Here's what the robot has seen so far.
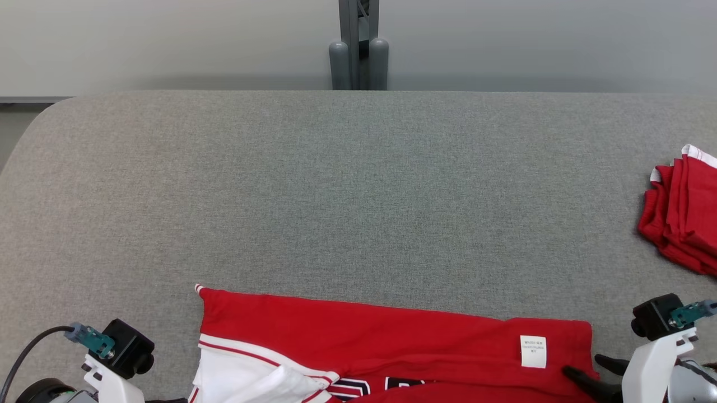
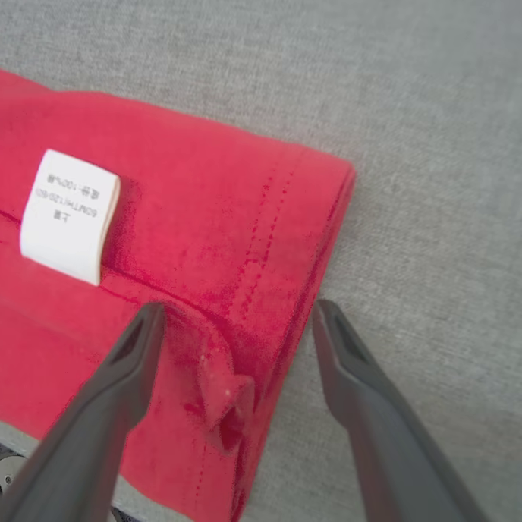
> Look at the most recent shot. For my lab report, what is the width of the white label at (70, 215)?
2.4 cm
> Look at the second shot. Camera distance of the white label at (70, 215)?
10.0 cm
